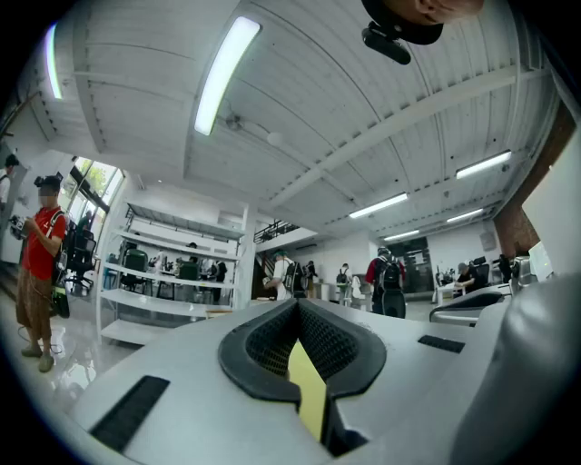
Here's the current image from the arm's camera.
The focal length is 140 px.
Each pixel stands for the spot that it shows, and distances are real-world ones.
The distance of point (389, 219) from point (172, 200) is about 28.6 ft.
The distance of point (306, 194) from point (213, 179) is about 6.5 ft.
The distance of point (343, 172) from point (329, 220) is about 6.6 ft.
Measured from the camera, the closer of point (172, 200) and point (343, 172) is point (343, 172).
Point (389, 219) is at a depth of 12.6 ft.
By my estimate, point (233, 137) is 5.3 ft from the camera.
